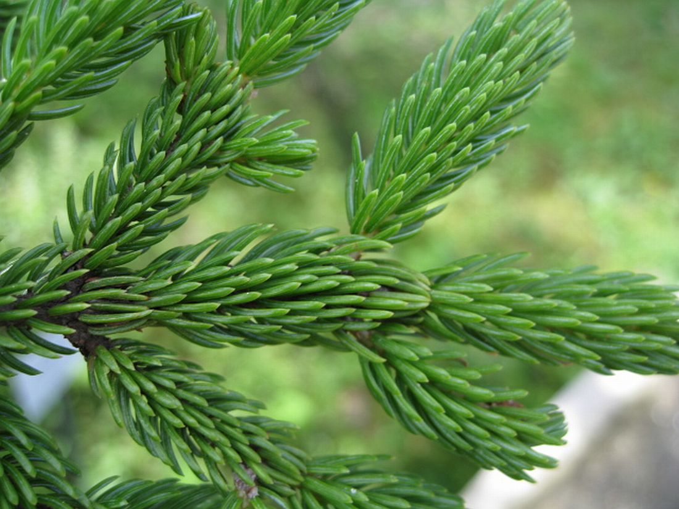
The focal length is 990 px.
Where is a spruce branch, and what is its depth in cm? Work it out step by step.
Location: (460, 406)
Edges: (360, 358), (556, 463)
Size in the image = sqrt((556 - 360)**2 + (463 - 358)**2) = 222 px
Actual size ~ 5.0 cm
Depth = focal length * actual size / size in the image = 990 * 5.0 / 222 = 22.3 cm
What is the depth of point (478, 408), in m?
0.223
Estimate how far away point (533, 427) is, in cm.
22.1
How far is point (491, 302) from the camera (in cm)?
22.6
